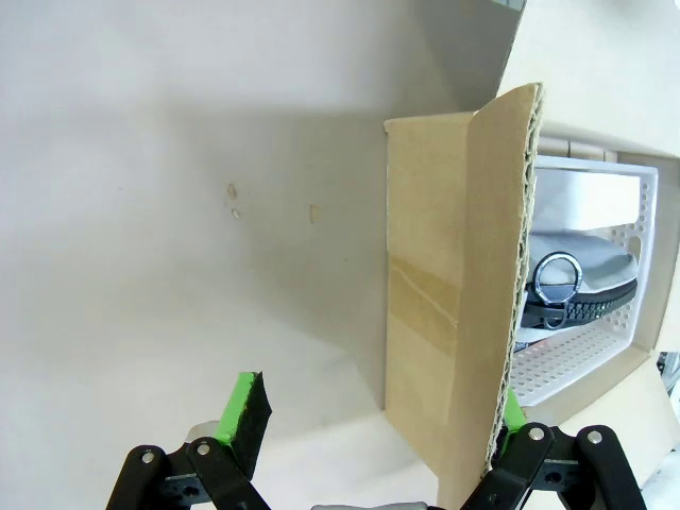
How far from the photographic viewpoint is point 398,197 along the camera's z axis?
0.845 feet

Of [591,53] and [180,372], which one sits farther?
[180,372]

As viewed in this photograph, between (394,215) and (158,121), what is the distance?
17.0 cm

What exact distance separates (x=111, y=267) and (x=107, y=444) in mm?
145

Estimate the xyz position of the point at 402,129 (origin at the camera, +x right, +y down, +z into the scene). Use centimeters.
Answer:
(3.4, -9.2, 22.9)

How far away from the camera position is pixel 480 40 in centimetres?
27.7

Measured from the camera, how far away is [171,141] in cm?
21.0

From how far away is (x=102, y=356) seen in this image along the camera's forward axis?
0.225 metres

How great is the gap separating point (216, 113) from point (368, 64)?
0.369ft

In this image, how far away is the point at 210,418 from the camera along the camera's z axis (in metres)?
0.270

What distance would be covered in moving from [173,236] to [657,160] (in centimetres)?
49.7

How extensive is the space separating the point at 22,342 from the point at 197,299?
0.451 ft

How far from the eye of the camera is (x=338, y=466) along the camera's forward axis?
1.104 ft

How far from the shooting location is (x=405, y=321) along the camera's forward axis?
0.877 ft

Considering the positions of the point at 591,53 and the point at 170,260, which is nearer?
the point at 591,53

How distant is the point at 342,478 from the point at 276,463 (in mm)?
77

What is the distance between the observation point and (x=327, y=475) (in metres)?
0.334

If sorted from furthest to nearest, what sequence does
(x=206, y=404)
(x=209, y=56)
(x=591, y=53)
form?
1. (x=206, y=404)
2. (x=209, y=56)
3. (x=591, y=53)

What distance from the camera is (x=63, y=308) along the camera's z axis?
205mm

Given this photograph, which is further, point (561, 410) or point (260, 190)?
point (561, 410)

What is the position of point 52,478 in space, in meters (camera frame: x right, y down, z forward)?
(-0.251, 0.174, 0.223)

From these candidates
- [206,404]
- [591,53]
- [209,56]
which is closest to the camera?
[591,53]

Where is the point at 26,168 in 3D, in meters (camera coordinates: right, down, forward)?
(-0.201, -0.066, 0.173)
